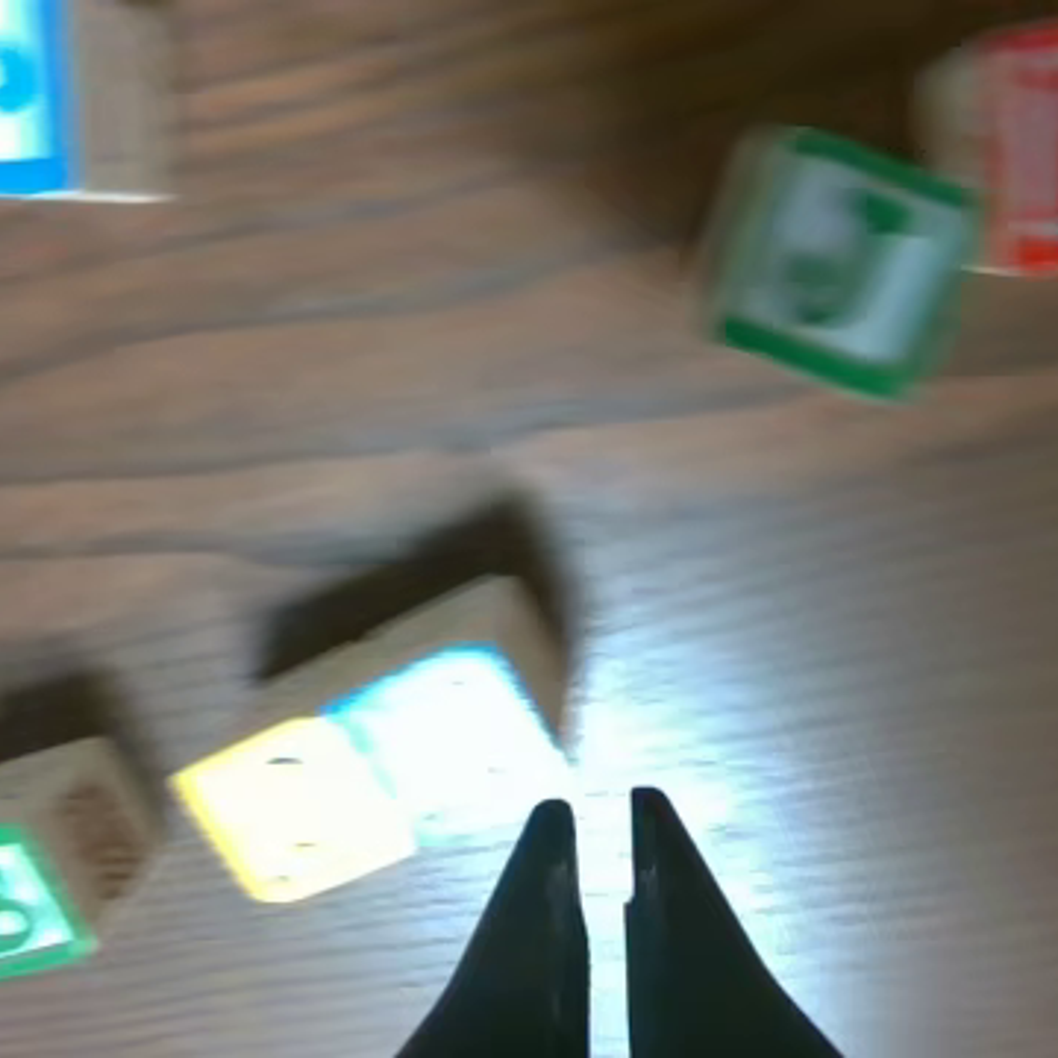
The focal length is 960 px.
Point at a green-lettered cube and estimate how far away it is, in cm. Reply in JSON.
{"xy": [841, 245], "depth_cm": 12.8}
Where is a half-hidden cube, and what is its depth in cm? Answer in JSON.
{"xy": [1, 89], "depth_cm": 13.0}
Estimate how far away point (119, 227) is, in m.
0.165
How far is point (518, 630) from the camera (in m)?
0.167
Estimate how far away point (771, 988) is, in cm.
6.0
